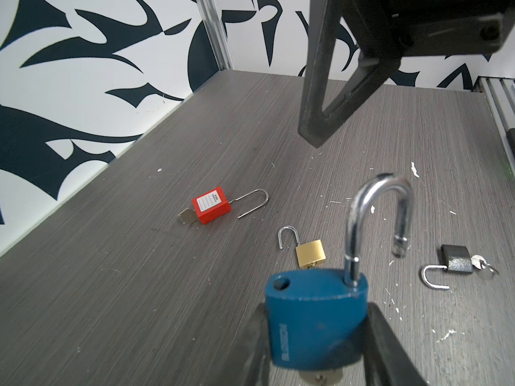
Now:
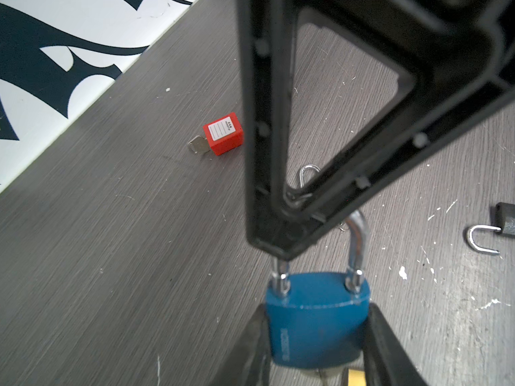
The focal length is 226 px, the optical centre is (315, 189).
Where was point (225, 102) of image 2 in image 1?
[211, 178]
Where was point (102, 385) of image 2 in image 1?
out of view
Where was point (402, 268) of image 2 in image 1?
hidden
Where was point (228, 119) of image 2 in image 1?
[214, 192]
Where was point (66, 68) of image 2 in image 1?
[65, 157]
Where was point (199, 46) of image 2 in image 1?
[189, 133]
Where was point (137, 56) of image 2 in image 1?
[131, 143]
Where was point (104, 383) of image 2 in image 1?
out of view
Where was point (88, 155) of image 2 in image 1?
[75, 234]
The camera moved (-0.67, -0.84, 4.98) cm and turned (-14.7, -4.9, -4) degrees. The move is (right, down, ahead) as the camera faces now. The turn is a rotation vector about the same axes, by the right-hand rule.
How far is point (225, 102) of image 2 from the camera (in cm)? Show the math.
Same point in image 1: (211, 178)
Lens distortion: small, but non-square pixels can throw off triangulation
Depth ≈ 34.7 cm
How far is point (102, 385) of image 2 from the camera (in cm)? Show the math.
Same point in image 1: out of view, so can't triangulate
Depth ≈ 20.5 cm
